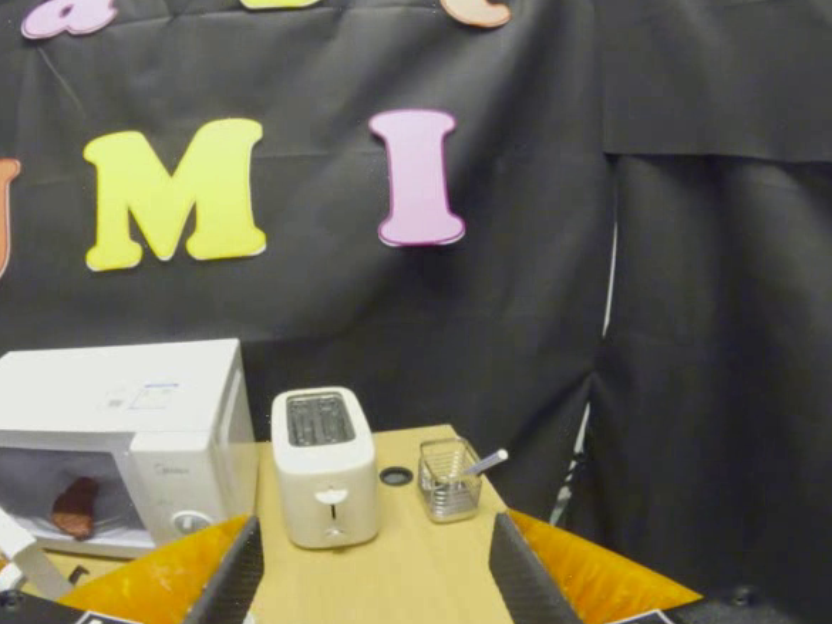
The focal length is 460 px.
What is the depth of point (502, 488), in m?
1.096
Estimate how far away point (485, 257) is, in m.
0.881
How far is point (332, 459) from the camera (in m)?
0.521
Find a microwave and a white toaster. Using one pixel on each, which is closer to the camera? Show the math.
Microwave: at (118, 415), depth ≈ 43.8 cm
White toaster: at (320, 425), depth ≈ 61.0 cm
Comparison: 43.8 < 61.0
Closer to the camera: microwave
